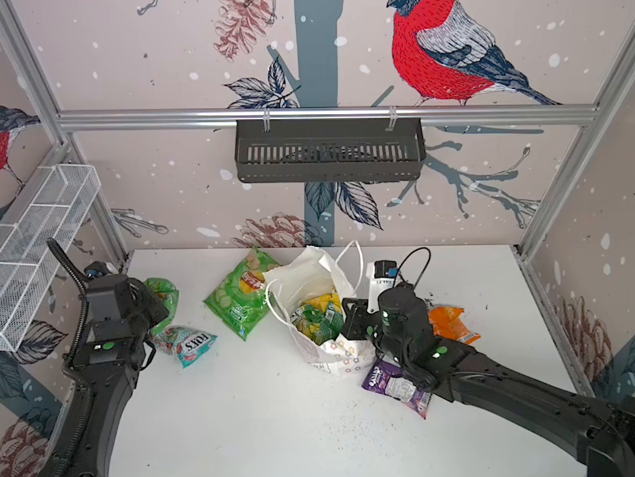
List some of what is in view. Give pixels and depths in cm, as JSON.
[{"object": "horizontal aluminium frame bar", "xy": [262, 115], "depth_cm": 91.4}, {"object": "black hanging wire basket", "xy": [266, 153], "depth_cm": 94.8}]
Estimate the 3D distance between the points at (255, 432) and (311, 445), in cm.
12.3
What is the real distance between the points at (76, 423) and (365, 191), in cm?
88.1
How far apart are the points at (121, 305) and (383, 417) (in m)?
0.580
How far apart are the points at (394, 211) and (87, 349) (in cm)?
86.1
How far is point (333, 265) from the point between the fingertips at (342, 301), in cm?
7.3
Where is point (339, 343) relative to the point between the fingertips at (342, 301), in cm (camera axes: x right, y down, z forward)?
-0.9, 7.8, -2.4
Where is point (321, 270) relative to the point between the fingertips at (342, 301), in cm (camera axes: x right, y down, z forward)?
-4.0, -6.2, 4.3
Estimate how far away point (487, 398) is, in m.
0.548
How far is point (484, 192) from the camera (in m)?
1.131
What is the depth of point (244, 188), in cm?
111.4
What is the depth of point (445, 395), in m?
0.599
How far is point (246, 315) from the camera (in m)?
1.026
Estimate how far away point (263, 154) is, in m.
0.948
